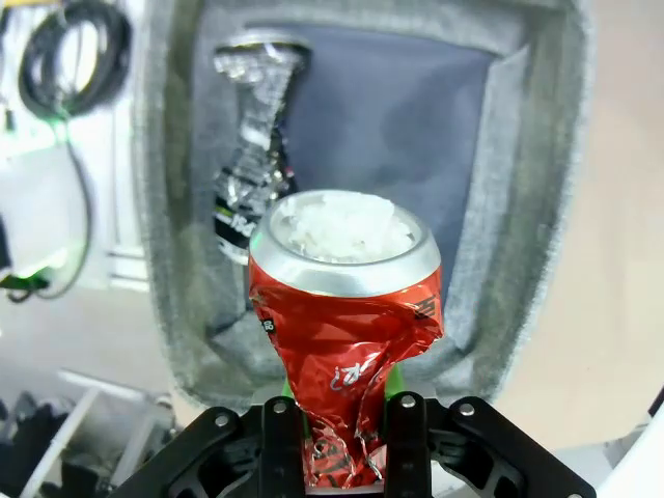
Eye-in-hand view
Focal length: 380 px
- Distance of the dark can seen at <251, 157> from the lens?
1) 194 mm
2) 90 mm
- 1
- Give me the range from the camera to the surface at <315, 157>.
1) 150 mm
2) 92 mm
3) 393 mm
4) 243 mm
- 4
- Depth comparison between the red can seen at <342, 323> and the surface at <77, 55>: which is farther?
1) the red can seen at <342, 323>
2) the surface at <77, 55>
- 2
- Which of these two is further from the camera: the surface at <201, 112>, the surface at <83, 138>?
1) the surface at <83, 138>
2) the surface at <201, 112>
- 1
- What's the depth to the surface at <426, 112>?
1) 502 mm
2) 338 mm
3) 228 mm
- 3
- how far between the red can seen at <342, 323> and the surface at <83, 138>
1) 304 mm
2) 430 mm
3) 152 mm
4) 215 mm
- 2
